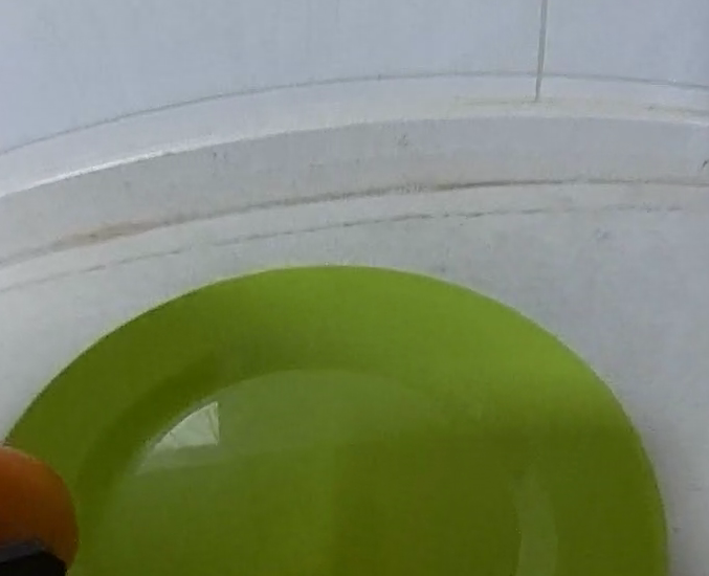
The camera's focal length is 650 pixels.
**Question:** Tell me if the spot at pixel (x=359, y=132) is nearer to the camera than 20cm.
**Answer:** No.

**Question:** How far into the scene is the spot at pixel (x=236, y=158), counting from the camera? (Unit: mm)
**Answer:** 333mm, roughly.

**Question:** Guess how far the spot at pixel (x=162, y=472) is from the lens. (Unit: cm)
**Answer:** I'd say 20.6cm.

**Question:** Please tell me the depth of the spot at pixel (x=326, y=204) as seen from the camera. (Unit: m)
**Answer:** I'd say 0.350m.

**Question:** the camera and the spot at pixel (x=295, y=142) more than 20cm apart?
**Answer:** Yes.

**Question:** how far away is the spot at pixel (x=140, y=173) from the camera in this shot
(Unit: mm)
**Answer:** I'd say 327mm.

